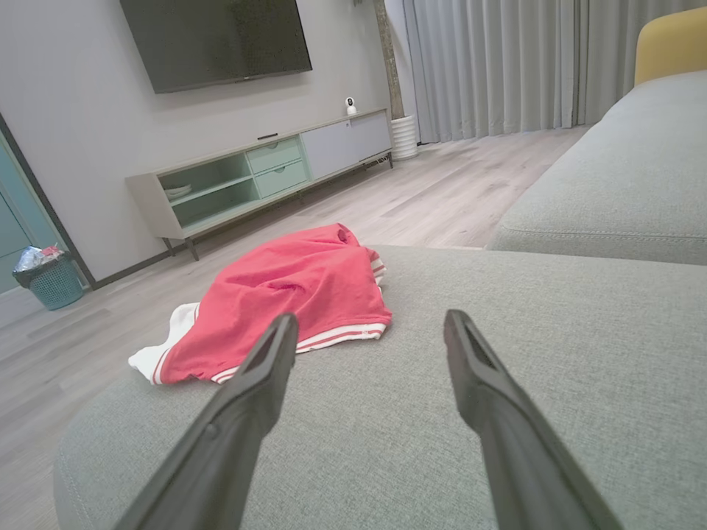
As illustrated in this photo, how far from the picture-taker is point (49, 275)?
1.86 meters

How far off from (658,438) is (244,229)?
2515 millimetres

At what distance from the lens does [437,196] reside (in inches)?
83.32

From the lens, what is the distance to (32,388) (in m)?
1.19

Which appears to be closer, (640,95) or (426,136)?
(640,95)

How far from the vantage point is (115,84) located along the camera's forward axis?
2041 mm

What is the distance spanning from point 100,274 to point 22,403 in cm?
108.0

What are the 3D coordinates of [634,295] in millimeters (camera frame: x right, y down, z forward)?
(236, 25, 291)

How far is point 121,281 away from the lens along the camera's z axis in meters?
2.07

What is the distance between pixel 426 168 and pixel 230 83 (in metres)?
1.54

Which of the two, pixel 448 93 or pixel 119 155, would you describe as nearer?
pixel 119 155

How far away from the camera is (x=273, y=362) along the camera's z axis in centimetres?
8.7

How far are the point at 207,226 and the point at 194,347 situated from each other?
1.88m

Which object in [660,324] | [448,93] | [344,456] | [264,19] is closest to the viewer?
[344,456]

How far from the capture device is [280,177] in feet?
8.01

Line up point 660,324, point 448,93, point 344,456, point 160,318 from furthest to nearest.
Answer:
1. point 448,93
2. point 160,318
3. point 660,324
4. point 344,456

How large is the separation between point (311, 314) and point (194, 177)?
2.06m

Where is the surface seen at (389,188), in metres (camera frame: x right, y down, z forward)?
(0.251, -0.530, 2.583)

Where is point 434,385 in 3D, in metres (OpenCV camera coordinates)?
(0.058, 0.087, 0.254)

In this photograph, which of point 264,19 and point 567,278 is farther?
point 264,19

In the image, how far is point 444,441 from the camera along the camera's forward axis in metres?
0.21

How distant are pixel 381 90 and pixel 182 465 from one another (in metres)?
3.97

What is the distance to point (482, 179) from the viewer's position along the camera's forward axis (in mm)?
2226
